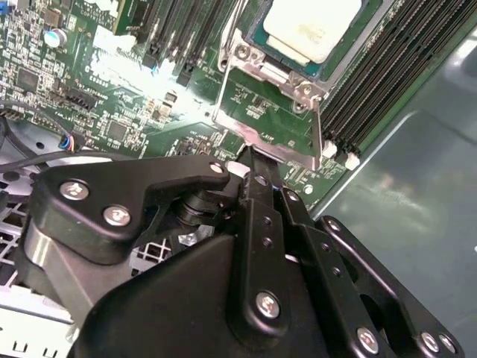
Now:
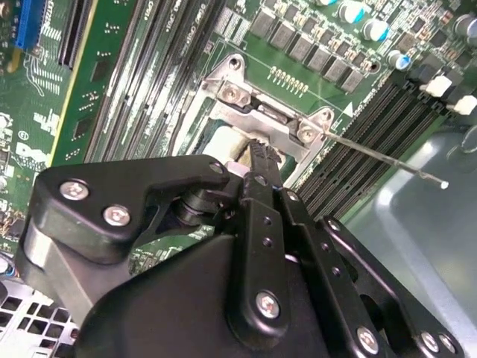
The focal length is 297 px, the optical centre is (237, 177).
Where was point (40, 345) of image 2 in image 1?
hidden
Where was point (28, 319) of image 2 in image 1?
hidden
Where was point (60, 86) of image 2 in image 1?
out of view
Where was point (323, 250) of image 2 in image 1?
on the gripper
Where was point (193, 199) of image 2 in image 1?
moved
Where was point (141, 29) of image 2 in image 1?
out of view
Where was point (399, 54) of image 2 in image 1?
out of view
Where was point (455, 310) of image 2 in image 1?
out of view
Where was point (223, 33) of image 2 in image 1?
out of view
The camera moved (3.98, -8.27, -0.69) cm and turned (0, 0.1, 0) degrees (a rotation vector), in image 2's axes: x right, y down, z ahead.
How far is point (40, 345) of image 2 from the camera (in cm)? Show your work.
In image 1: hidden, so can't triangulate
Depth by eye ≈ 22.9 cm
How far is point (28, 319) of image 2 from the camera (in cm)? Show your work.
In image 1: hidden, so can't triangulate
Depth by eye ≈ 23.7 cm
